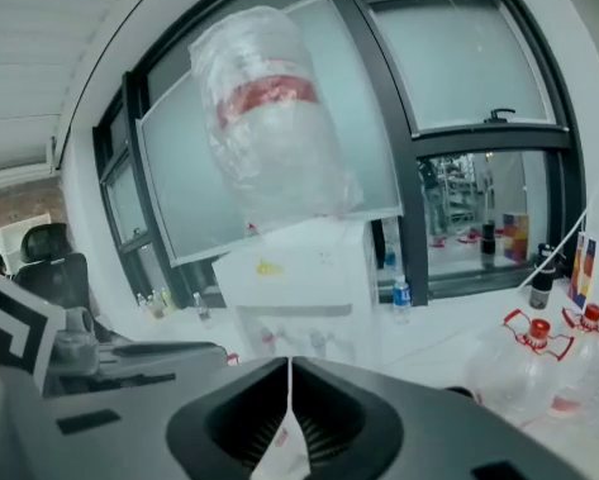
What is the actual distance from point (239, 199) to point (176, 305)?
1403mm

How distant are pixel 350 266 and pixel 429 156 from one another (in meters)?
0.683

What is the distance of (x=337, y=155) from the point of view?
346mm

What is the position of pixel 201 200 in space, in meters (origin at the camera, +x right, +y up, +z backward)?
(-0.584, 0.248, -1.074)

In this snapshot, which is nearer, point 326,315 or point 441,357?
point 326,315

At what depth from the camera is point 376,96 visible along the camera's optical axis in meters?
0.625

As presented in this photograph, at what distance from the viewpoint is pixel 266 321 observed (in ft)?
1.198

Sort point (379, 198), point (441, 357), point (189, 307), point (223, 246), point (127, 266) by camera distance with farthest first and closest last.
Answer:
point (127, 266) → point (189, 307) → point (223, 246) → point (379, 198) → point (441, 357)

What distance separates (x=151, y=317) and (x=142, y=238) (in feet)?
2.181

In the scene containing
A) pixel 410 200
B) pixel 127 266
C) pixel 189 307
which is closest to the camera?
pixel 410 200

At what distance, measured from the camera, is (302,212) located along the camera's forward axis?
35.1cm

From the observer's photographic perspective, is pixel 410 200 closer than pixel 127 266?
Yes

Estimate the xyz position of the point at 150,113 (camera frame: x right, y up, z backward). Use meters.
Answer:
(-1.081, 0.983, -1.079)

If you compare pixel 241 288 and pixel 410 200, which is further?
pixel 410 200

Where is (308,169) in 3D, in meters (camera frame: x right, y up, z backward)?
(0.016, 0.120, -0.320)

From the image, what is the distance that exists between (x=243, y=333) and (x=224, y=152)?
36.3 centimetres

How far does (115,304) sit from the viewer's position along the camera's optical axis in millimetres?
1385

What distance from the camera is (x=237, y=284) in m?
0.326

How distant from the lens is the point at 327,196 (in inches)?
13.49

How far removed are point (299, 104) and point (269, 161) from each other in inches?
4.30

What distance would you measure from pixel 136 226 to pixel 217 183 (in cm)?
106.3

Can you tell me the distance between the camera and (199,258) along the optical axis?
46.77 inches

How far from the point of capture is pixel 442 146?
0.607 meters
